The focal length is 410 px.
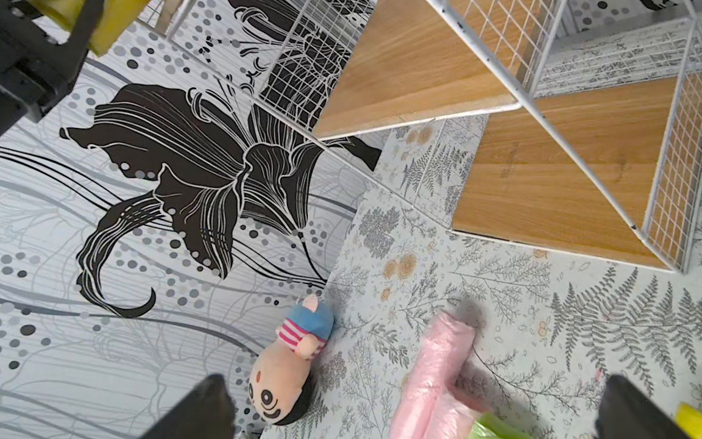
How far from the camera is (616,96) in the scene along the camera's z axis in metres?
0.41

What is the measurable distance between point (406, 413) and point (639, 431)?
16.67 inches

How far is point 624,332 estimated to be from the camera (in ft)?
1.13

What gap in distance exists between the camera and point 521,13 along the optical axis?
0.727 ft

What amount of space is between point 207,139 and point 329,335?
38.0cm

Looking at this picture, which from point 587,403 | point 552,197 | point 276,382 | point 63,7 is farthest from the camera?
point 276,382

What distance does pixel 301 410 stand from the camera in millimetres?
690

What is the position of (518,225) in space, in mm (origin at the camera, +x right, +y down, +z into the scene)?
(200, 6, 466)

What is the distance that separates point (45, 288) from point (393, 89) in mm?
621

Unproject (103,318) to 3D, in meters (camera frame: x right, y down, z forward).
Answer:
(-0.373, 0.136, 0.728)

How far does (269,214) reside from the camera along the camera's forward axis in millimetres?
822

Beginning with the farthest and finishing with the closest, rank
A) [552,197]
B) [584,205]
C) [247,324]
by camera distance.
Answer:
[247,324] > [552,197] > [584,205]

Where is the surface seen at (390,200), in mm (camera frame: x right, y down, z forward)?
(77, -33, 741)

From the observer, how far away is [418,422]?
45.7cm

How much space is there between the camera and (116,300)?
2.406 ft

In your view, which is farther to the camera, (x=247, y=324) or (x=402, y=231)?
(x=247, y=324)

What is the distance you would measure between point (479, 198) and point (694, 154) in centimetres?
25.4

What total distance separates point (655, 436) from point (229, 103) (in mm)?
778

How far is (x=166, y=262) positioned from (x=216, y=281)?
88 millimetres

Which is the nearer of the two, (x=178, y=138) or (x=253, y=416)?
(x=178, y=138)

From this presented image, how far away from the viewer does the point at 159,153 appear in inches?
28.56

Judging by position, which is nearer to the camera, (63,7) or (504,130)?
(63,7)

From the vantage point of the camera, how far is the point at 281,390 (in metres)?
0.67
